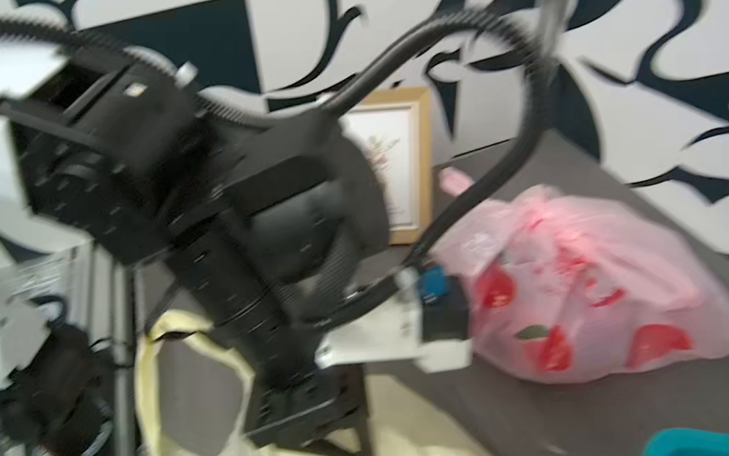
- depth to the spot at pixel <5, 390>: 35.9 centimetres
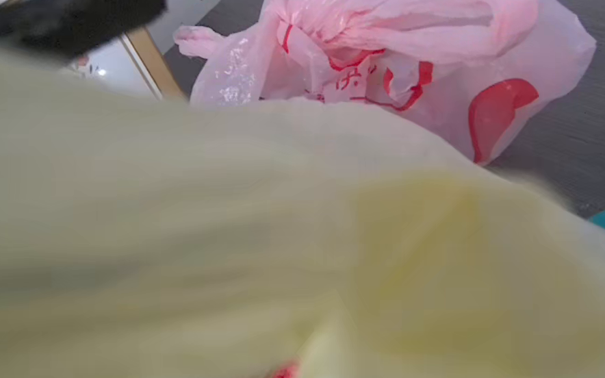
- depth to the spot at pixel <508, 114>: 26.5 centimetres
